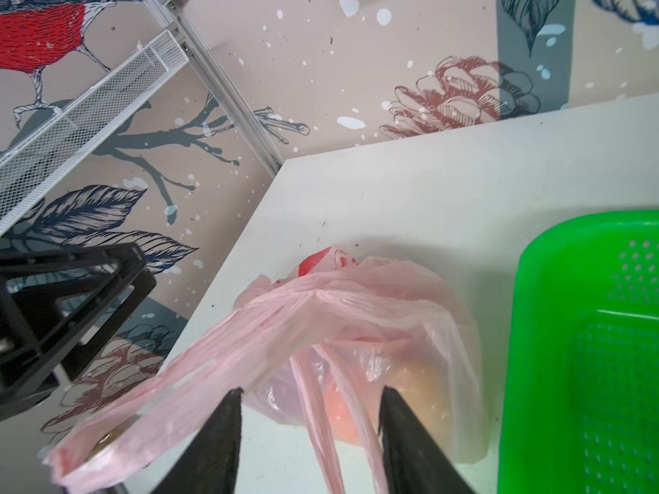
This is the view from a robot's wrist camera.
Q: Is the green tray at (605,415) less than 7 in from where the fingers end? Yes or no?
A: No.
